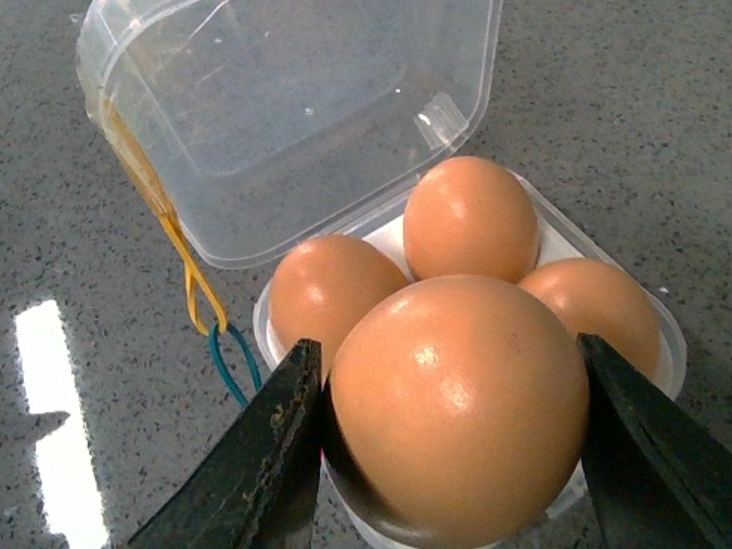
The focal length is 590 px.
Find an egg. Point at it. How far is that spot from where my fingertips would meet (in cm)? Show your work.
Where the fingertips would meet: at (433, 357), depth ≈ 10.0 cm
Egg: at (456, 387), depth ≈ 8.0 cm
Forward = object depth - fingertip depth = 8.0 - 10.0 = -2.0 cm
Right of the fingertips ≈ 0.1 cm
Down from the fingertips ≈ -0.1 cm
Straight-line distance = √(forward² + right² + down²) = √((-2.0)² + 0.1² + (-0.1)²) = 2.0 cm
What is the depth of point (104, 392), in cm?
21.2
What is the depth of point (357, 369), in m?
0.088
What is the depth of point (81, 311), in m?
0.235
